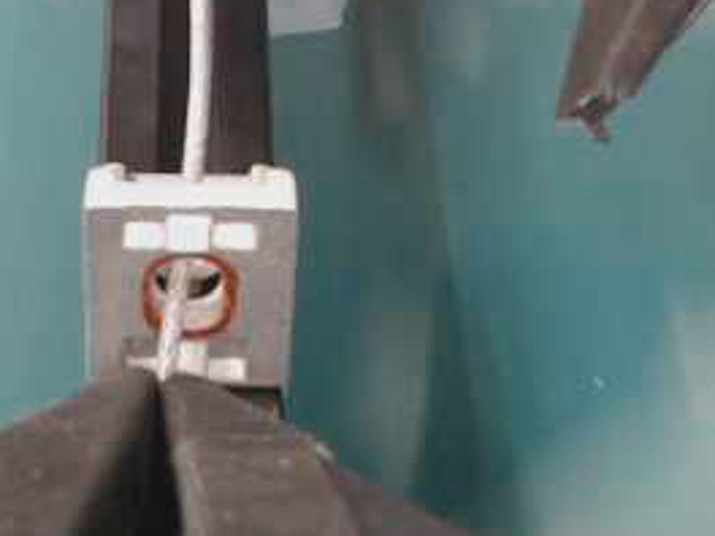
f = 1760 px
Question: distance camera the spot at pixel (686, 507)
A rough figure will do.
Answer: It's 211 millimetres away.

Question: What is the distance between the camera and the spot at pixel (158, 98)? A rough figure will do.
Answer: Somewhere near 193 millimetres.

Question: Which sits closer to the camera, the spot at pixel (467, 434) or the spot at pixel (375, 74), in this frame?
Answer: The spot at pixel (467, 434) is nearer.

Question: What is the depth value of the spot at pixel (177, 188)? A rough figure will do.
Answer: 153 millimetres or so.

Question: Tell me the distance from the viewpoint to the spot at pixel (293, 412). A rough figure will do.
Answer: About 212 millimetres.

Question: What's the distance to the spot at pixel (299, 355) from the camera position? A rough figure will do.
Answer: Somewhere near 217 millimetres.

